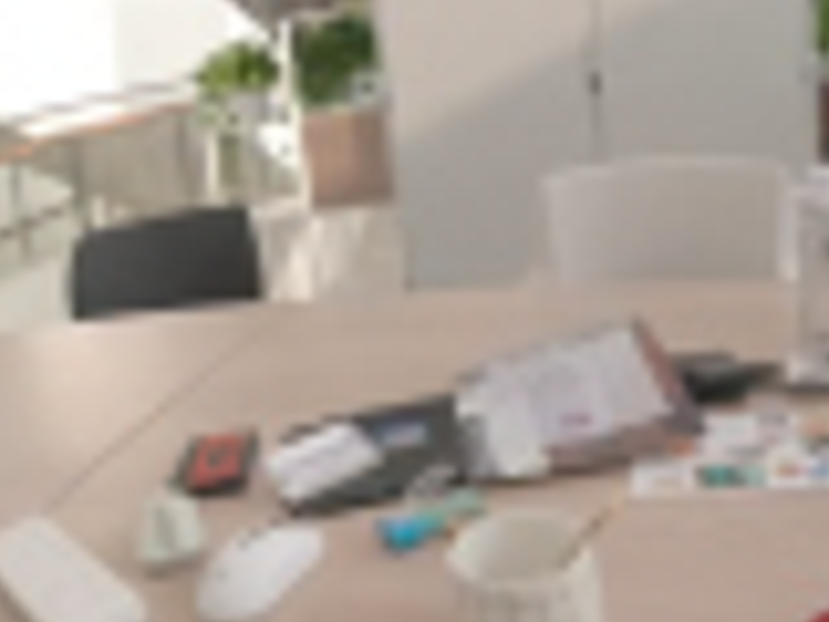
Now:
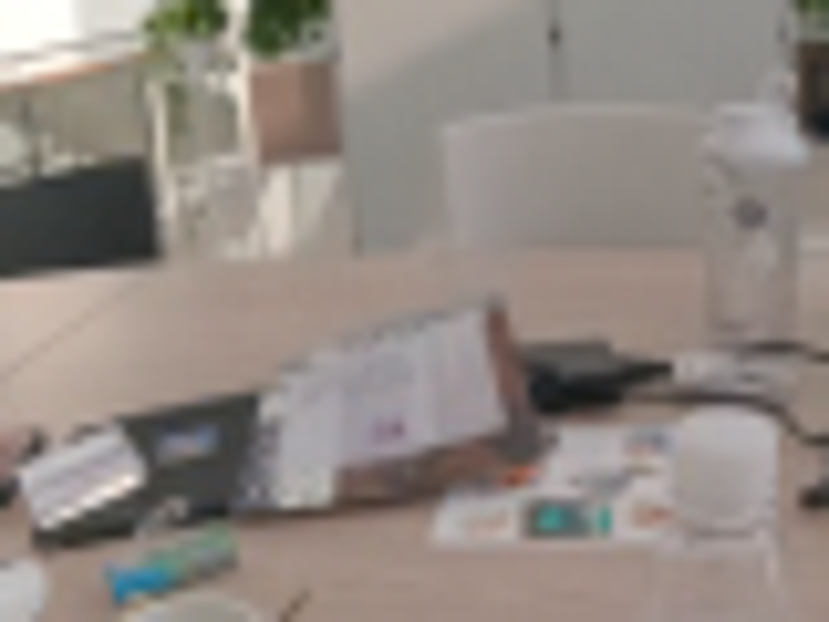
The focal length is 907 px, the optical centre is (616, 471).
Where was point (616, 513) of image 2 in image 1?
[765, 469]
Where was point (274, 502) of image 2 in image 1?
[501, 472]
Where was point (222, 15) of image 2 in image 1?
[274, 68]
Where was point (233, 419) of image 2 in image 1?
[436, 416]
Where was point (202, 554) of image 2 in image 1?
[455, 510]
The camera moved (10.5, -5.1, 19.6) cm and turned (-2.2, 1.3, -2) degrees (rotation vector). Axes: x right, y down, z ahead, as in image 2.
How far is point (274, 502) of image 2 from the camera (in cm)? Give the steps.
Match in image 1: (501, 472)
Lens distortion: too large to triangulate
Depth by eye ~ 55.3 cm
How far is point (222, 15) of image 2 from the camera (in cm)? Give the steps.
Match in image 1: (274, 68)
Lens distortion: too large to triangulate
Depth by eye ~ 278.8 cm
